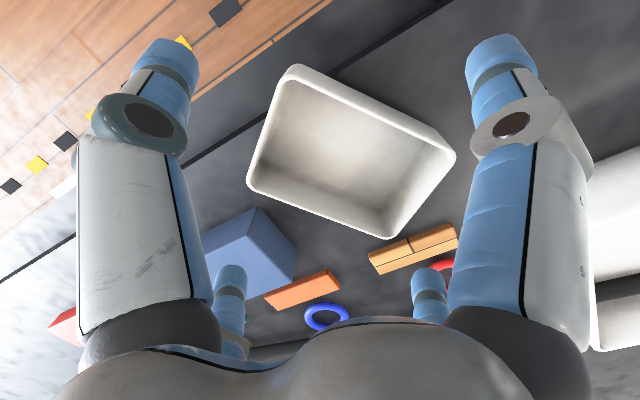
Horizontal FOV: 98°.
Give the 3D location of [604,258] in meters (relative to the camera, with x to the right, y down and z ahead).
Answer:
(0.294, 0.060, 0.290)

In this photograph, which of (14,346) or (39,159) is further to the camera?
(39,159)

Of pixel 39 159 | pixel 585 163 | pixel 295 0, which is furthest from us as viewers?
pixel 39 159

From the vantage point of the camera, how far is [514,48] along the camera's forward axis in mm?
98

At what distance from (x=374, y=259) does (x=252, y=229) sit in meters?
0.133

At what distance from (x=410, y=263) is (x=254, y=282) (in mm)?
163

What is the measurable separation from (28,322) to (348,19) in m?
0.575

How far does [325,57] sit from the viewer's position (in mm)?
227

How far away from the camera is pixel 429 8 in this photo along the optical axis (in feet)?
0.668

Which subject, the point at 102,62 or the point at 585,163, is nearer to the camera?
the point at 585,163

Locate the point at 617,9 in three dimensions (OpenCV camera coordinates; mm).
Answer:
(190, -122, 179)

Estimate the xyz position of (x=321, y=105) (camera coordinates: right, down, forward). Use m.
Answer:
(0.001, -0.072, 0.215)

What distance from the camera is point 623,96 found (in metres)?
0.209

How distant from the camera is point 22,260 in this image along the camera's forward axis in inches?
14.75

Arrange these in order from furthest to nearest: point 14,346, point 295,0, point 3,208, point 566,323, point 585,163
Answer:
point 3,208, point 295,0, point 14,346, point 585,163, point 566,323

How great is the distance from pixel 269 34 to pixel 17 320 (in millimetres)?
933

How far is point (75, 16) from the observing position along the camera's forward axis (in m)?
0.918

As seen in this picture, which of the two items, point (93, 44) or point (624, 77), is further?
point (93, 44)

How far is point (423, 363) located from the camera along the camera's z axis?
0.097 feet

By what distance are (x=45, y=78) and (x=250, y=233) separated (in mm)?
1322

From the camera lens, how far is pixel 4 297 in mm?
372

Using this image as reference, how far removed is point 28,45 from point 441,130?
4.651 ft

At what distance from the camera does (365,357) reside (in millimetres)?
30
